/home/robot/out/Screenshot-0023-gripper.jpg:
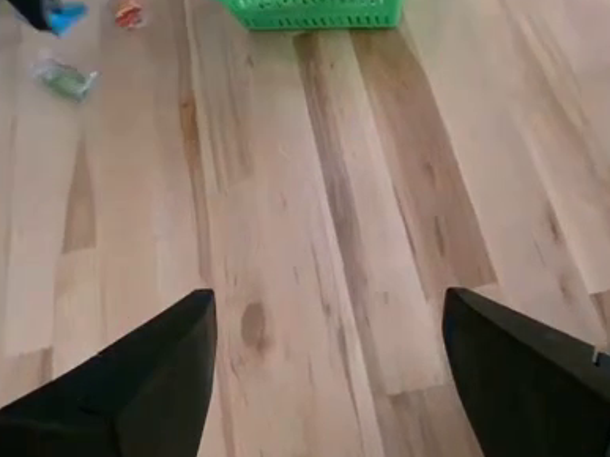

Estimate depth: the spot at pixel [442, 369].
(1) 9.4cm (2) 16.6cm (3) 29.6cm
3
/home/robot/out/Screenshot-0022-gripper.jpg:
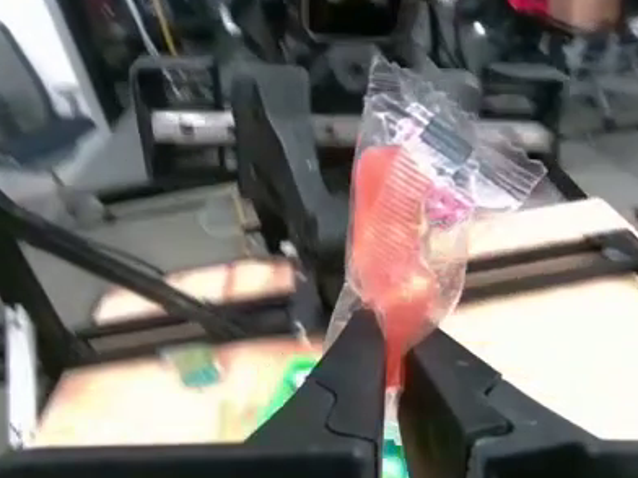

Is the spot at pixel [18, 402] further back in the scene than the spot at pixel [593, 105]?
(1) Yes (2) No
2
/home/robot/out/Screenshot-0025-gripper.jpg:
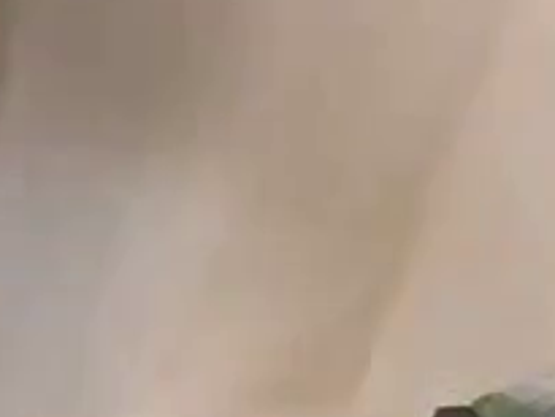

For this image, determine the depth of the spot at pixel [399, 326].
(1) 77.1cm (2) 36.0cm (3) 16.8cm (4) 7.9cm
3
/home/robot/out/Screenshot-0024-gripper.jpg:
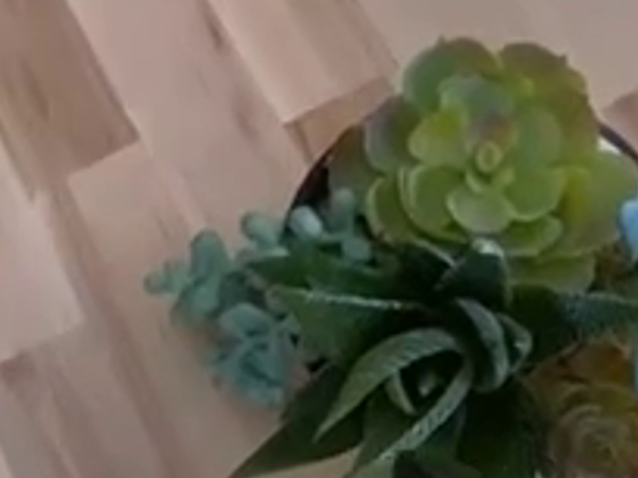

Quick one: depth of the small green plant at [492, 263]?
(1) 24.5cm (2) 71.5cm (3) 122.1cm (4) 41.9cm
1
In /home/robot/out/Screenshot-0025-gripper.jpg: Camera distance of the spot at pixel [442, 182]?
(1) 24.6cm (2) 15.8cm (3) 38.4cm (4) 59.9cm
2
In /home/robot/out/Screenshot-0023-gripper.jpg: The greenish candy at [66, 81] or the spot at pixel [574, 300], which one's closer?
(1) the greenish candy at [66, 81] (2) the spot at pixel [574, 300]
2
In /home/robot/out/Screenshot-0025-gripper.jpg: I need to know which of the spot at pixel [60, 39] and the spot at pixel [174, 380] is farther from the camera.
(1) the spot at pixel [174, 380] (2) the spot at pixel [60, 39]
1
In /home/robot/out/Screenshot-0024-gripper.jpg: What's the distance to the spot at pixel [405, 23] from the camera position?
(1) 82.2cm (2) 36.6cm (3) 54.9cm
2
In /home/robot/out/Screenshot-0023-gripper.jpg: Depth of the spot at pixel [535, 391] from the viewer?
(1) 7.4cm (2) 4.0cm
1
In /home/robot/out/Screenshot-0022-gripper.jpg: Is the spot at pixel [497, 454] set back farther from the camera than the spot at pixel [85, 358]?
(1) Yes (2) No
2
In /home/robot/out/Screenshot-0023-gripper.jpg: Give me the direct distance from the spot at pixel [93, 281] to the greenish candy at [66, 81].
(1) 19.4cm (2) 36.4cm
1
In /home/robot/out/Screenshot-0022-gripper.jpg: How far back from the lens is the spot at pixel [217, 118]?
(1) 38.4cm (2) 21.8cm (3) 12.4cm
2
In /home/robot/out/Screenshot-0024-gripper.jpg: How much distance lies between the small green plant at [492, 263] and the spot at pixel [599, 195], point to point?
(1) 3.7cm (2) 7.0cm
1
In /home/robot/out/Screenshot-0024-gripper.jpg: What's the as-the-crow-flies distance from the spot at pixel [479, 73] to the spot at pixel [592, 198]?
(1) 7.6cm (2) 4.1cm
2
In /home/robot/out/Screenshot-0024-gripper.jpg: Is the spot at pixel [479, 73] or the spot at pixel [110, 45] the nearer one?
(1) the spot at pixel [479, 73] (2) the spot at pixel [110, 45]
1
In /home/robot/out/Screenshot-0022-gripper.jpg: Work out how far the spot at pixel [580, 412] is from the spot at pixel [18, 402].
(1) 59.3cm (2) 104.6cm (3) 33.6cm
1
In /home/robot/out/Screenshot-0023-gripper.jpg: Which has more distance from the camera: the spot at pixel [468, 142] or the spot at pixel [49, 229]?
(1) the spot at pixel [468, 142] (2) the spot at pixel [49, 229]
2
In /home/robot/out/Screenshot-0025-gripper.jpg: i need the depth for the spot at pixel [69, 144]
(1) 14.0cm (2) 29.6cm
1
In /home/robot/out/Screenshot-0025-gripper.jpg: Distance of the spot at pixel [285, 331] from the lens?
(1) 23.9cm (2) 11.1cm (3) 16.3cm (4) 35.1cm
3
